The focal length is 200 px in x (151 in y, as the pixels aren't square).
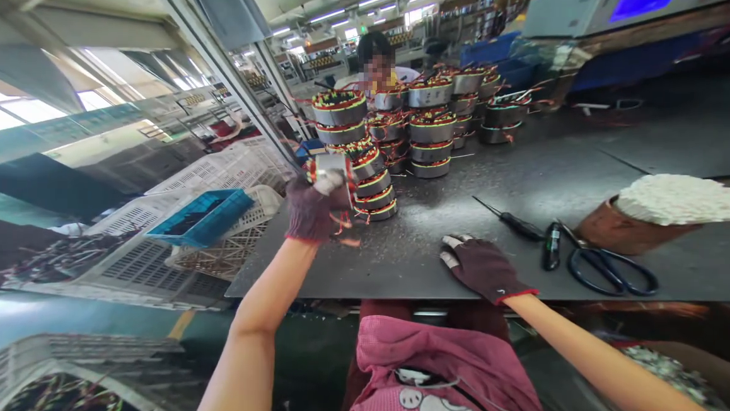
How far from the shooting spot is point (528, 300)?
0.281 m

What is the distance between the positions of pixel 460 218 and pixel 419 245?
0.143 metres

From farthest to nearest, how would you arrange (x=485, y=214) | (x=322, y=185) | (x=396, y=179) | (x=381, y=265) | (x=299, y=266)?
(x=396, y=179) → (x=485, y=214) → (x=381, y=265) → (x=299, y=266) → (x=322, y=185)

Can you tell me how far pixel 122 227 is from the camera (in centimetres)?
109.0

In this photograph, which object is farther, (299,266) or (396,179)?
(396,179)

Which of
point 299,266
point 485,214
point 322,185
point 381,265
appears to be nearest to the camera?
point 322,185

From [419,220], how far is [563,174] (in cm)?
43.0

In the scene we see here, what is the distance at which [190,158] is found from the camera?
3563 millimetres

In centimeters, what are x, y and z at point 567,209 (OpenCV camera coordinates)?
(45.3, 1.2, 44.2)

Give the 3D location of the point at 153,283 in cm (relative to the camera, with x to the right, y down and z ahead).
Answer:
(-93.2, 45.7, 85.0)

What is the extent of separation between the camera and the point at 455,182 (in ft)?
1.959

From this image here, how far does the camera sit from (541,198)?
487mm

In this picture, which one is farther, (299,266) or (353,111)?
(353,111)

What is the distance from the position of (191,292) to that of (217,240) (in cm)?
64.5

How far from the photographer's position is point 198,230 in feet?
1.962

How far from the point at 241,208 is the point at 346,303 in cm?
67.5

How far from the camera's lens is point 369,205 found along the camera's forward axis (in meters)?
0.498

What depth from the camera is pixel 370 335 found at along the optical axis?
1.474 feet

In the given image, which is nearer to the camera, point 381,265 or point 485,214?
point 381,265

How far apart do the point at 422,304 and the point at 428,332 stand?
0.550 metres

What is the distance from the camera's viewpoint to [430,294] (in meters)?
0.344

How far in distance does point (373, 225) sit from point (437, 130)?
0.358 metres

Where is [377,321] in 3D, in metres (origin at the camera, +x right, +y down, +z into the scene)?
(0.032, 0.393, 0.487)
